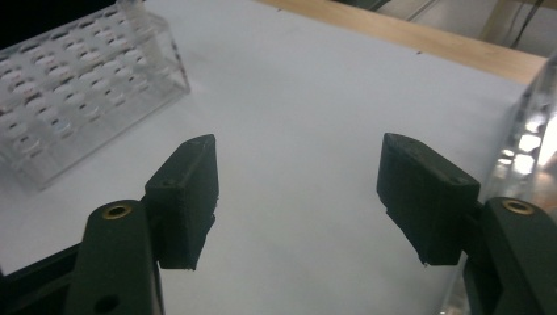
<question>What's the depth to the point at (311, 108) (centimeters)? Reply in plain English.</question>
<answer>From the viewpoint of this photo, the point at (311, 108) is 26.6 cm away.</answer>
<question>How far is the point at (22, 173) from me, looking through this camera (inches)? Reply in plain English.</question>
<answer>Measured from the camera, the point at (22, 173) is 9.3 in away.</answer>
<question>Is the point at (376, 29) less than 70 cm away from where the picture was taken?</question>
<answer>Yes</answer>
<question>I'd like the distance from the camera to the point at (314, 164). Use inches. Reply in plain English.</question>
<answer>In this image, the depth of the point at (314, 164) is roughly 8.8 in.</answer>
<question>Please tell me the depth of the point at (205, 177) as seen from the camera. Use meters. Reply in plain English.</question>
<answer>The estimated depth of the point at (205, 177) from the camera is 0.088 m.</answer>
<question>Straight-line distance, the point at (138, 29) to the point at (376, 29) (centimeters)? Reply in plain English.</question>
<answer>The distance of the point at (138, 29) from the point at (376, 29) is about 30.3 cm.</answer>
